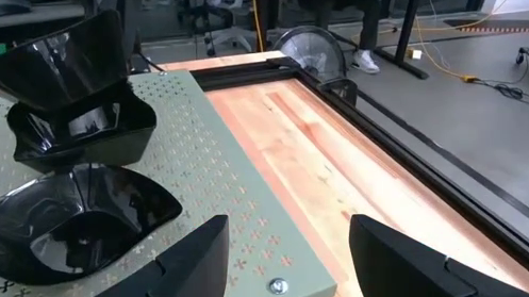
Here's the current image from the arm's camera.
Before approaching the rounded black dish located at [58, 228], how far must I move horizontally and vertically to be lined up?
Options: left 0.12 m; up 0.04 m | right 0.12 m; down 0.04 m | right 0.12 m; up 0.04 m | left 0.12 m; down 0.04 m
left 0.12 m; down 0.04 m
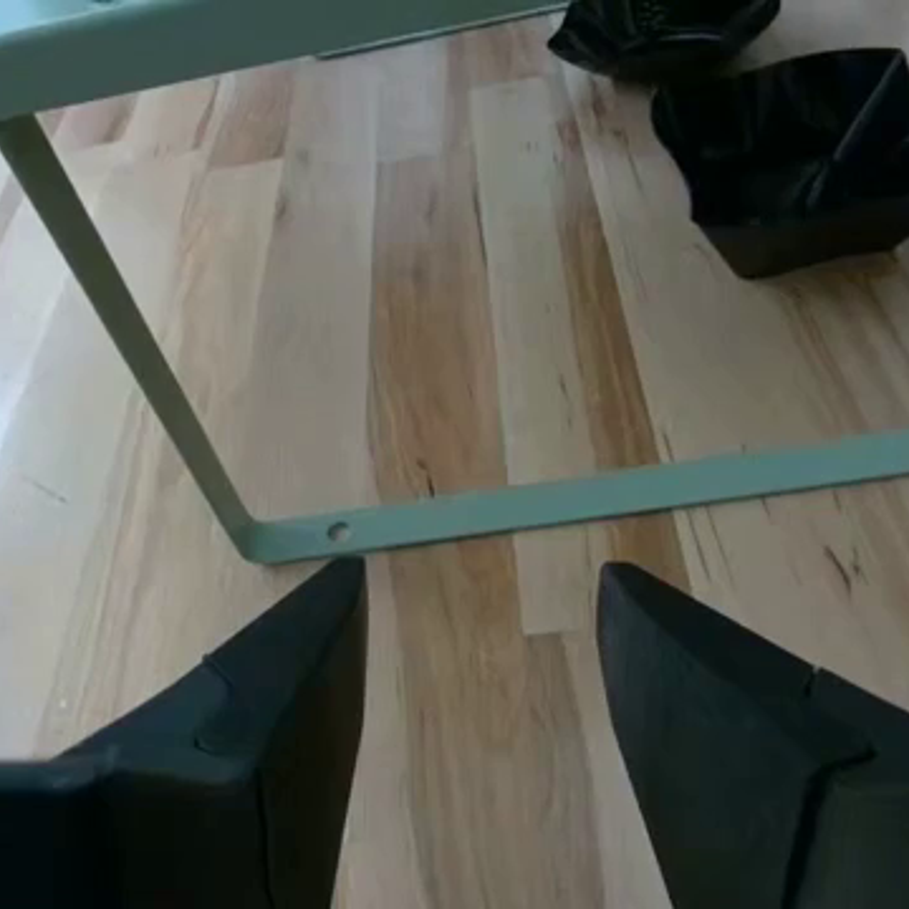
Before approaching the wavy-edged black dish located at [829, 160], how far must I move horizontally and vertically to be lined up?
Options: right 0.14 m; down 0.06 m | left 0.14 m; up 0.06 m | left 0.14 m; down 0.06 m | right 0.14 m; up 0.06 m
right 0.14 m; up 0.06 m
